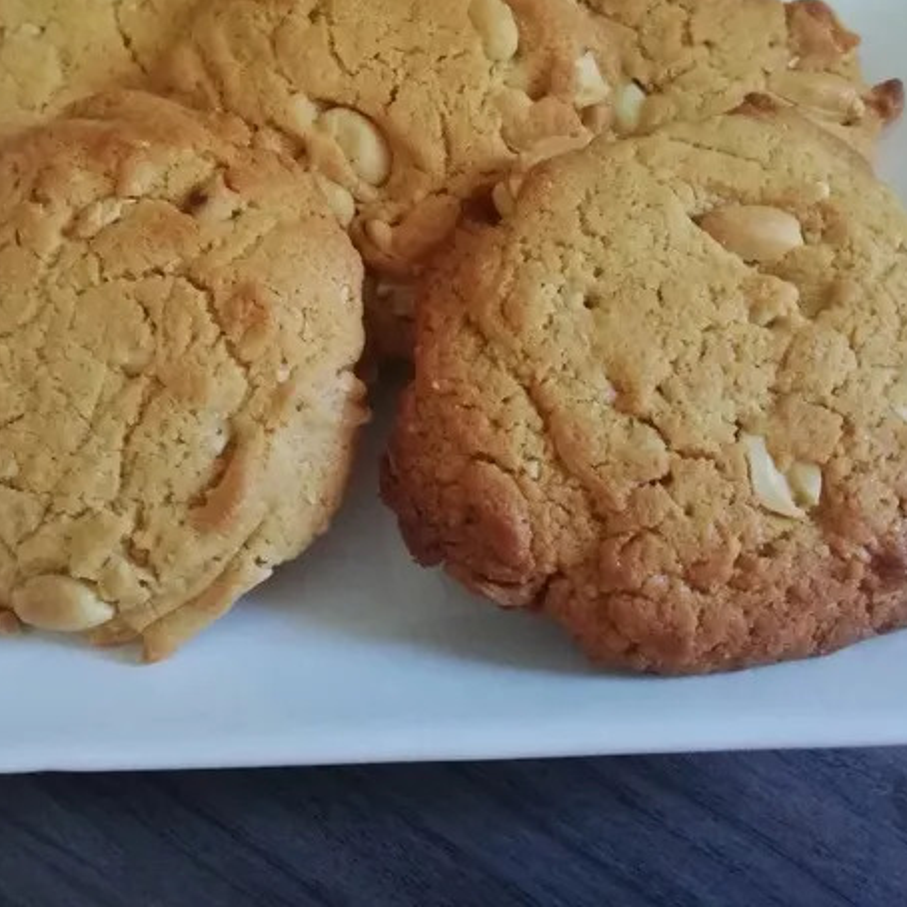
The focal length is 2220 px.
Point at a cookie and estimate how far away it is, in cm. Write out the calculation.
Pixel: (112, 372)
Edges: (36, 624), (192, 116)
Size in the image = sqrt((192 - 36)^2 + (624 - 116)^2) = 531 px
Real size: about 7.0 cm
Distance from the camera = focal length * real size / size in the image = 2220 * 7.0 / 531 = 29.3 cm
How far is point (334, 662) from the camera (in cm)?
28.7
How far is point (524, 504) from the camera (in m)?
0.278
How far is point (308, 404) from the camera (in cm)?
28.7
